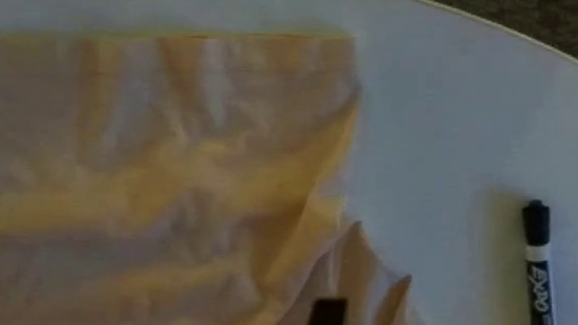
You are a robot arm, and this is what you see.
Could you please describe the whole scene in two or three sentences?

A crumpled, translucent yellowish-orange sheet, which looks like thin plastic, is spread over the left side of a pale surface with a curved edge. A black Expo marker lies near the right side, and a dark object is partly visible at the bottom edge. A dark, textured area shows beyond the surface in the top right corner.

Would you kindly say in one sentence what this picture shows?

The picture shows a wrinkled, yellowish-orange translucent sheet and a black Expo marker on a pale surface with a curved edge.

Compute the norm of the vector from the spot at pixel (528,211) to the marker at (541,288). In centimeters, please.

5.6 centimeters

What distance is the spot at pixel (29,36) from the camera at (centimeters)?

46.3 centimeters

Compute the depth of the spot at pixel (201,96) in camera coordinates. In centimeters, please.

46.9 centimeters

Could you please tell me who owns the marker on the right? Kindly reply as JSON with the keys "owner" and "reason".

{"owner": null, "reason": "I can't tell who owns the marker from this photo."}

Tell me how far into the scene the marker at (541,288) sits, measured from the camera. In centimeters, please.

49.5 centimeters

